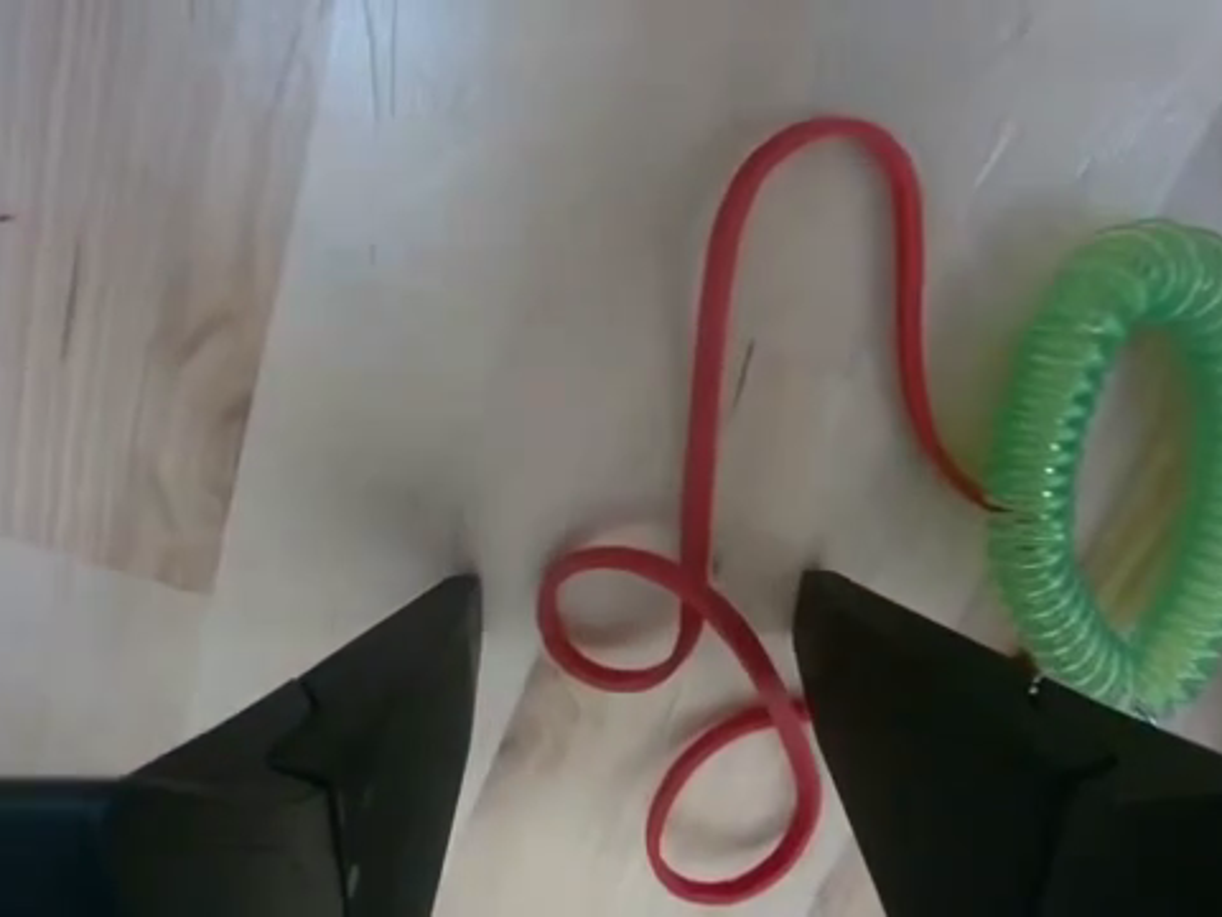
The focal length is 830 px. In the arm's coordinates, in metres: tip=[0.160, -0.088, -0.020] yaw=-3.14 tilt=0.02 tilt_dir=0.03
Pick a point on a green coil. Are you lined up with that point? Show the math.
Green coil: pixel (1157, 276)
Where the gripper would land: (646, 610)
Offset right in the picture ≈ 0.052 m
Offset up in the picture ≈ 0.044 m
Picture right, in the arm's axes = (cos(yaw), sin(yaw)) = (cos(-3.14), sin(-3.14)) = (-1.000, -0.002)
Picture up, in the arm's axes = (-sin(yaw), cos(yaw)) = (0.002, -1.000)
Move = offset right × picture right + offset up × picture up = 0.052 × (-1.000, -0.002) + 0.044 × (0.002, -1.000) = (-0.052, -0.044) m
New position = tip + move = (0.160, -0.088) + (-0.052, -0.044) = (0.108, -0.132) m
Distance to move = √((-0.052)² + (-0.044)²) = 0.068 m
Lined up (within 0.02 m)? 0.068 ≥ 0.02, so no
